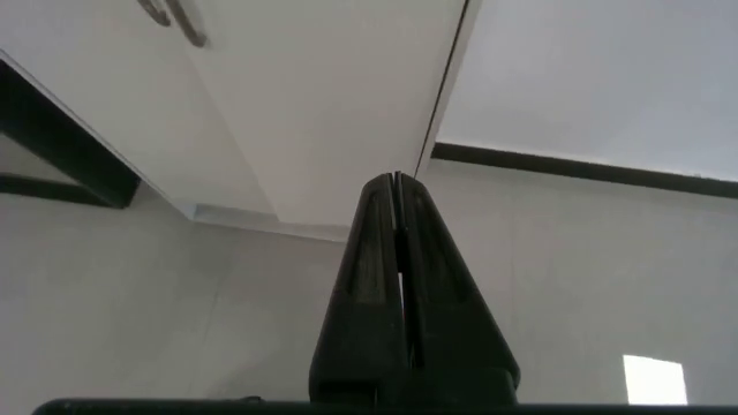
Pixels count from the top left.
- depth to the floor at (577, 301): 98.6 centimetres
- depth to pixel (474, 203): 107.8 centimetres
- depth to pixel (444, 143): 115.4 centimetres
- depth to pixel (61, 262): 101.6 centimetres
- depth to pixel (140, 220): 105.4 centimetres
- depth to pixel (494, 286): 100.1 centimetres
